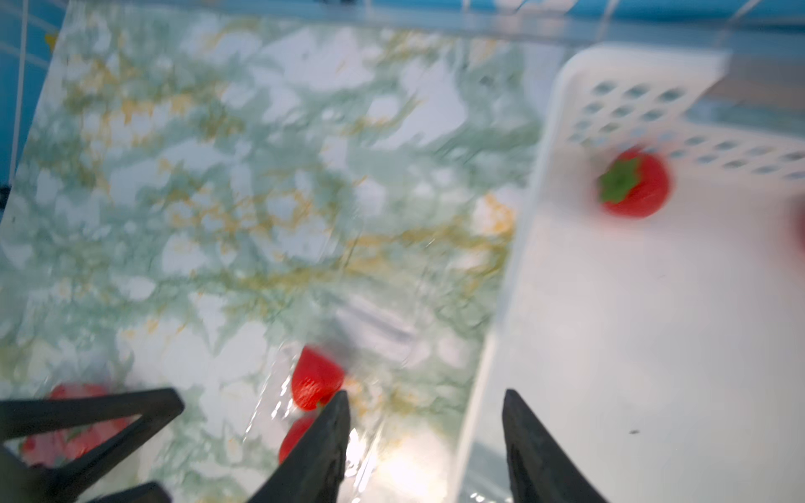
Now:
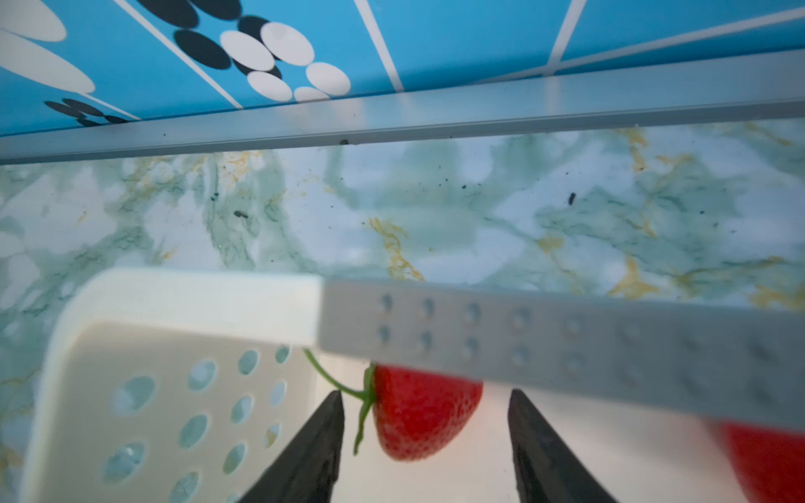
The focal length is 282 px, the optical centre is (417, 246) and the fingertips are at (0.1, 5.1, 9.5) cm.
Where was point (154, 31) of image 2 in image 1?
out of view
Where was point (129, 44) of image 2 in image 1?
out of view
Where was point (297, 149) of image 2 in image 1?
[535, 44]
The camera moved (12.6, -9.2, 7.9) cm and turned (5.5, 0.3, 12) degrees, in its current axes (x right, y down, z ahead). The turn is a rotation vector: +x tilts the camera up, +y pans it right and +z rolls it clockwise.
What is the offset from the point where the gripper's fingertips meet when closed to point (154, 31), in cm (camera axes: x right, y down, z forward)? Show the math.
Same point in image 1: out of view, so can't triangulate
Depth ≈ 15.0 cm
Right of the camera ≈ -14.1 cm
Down from the camera ≈ -10.7 cm
Offset = (right, down, depth) − fingertips = (-14.1, -10.7, 15.0) − (0.1, 5.1, 9.5) = (-14.2, -15.8, 5.5) cm
Would the fingertips close on that exact spot? no
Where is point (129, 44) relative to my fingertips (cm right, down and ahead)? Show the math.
Same point in image 1: out of view, so can't triangulate
Depth ≈ 16.0 cm
Right of the camera ≈ -16.4 cm
Down from the camera ≈ -10.7 cm
Offset = (right, down, depth) − fingertips = (-16.4, -10.7, 16.0) − (0.1, 5.1, 9.5) = (-16.5, -15.8, 6.5) cm
Would the fingertips close on that exact spot? no
